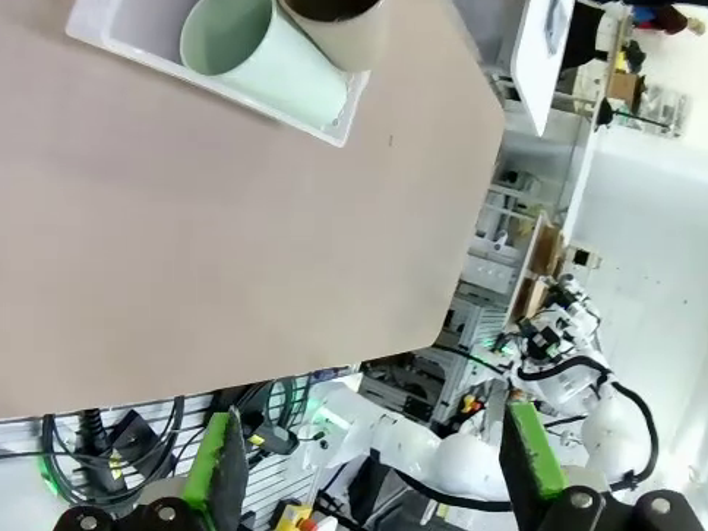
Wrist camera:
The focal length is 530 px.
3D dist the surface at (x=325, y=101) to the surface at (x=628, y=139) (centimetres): 479.4
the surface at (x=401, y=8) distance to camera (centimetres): 63.2
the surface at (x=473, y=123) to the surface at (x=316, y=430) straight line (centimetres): 70.9
